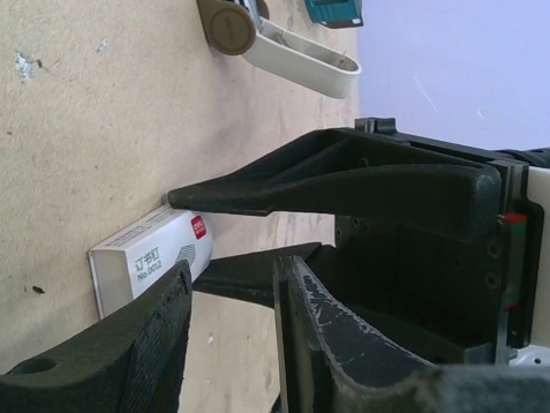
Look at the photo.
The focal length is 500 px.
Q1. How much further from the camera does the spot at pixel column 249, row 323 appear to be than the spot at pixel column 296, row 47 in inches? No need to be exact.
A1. 2 in

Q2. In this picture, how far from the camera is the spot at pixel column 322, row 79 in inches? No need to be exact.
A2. 9 in

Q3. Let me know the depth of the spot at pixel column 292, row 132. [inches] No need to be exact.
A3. 15 in

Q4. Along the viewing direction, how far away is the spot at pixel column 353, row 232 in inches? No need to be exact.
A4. 9 in

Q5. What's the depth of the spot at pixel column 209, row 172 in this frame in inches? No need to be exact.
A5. 10 in

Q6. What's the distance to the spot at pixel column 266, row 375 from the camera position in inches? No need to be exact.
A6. 13 in

